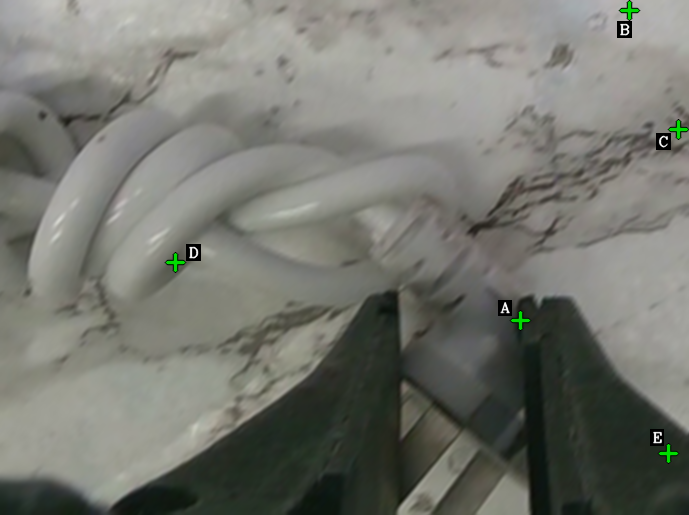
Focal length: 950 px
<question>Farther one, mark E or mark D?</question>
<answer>mark D</answer>
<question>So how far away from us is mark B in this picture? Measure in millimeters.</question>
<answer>150mm</answer>
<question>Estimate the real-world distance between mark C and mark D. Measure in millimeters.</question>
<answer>84mm</answer>
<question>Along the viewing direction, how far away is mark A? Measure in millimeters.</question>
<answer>150mm</answer>
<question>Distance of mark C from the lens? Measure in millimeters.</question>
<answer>153mm</answer>
